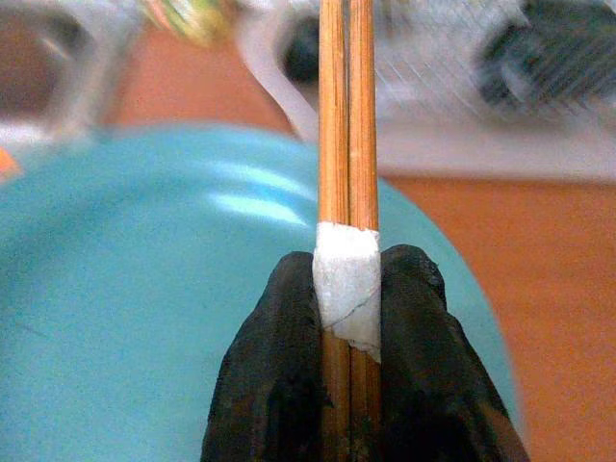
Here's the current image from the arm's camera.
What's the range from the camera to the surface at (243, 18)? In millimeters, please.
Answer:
381 millimeters
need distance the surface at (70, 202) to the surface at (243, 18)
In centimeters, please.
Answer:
28.8 centimeters
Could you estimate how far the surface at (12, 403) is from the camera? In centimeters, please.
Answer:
12.7 centimeters
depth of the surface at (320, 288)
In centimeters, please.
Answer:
7.6 centimeters
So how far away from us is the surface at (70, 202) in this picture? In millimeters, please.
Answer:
174 millimeters
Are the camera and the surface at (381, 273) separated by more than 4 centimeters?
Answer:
yes
